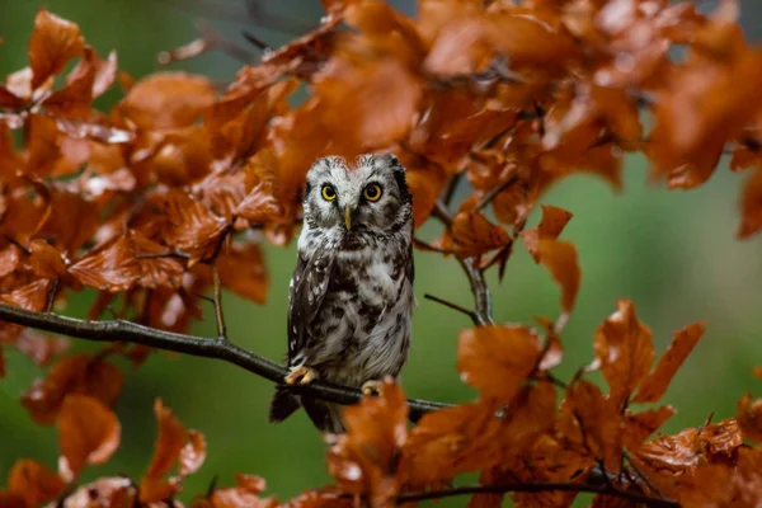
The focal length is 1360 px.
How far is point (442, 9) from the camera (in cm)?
73.6
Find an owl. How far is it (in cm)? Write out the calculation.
Pixel: (348, 283)
Opposite edges: (325, 431), (371, 156)
Size in pixels = √((371 - 325)² + (431 - 156)²) = 279 px
Physical size ≈ 23.5 cm
Depth = focal length × physical size / size in pixels = 1360 × 23.5 / 279 = 114.6 cm
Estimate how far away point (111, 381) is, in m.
1.096
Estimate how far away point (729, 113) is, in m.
0.656
